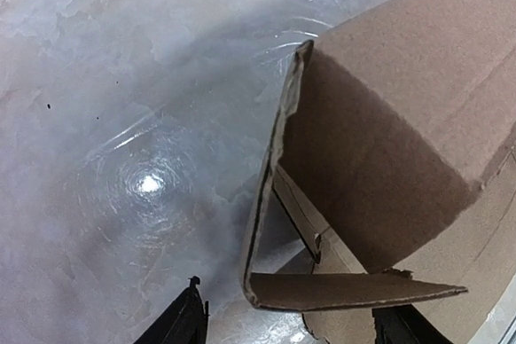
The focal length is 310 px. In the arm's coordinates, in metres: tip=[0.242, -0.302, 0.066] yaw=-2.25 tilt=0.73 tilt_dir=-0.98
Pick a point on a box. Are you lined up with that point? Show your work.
Box: pixel (426, 102)
Where the gripper would land, going straight down: (258, 272)
Error right in the picture ≈ 0.015 m
Error up in the picture ≈ 0.050 m
Picture right, in the arm's axes = (cos(yaw), sin(yaw)) = (cos(-2.25), sin(-2.25)) = (-0.628, -0.778)
Picture up, in the arm's axes = (-sin(yaw), cos(yaw)) = (0.778, -0.628)
Move = error right × picture right + error up × picture up = 0.015 × (-0.628, -0.778) + 0.050 × (0.778, -0.628) = (0.029, -0.043) m
Goal = tip + move = (0.242, -0.302) + (0.029, -0.043) = (0.271, -0.345) m
Length of the move = √(0.029² + (-0.043)²) = 0.052 m
Lined up (within 0.02 m)? 0.052 ≥ 0.02, so no
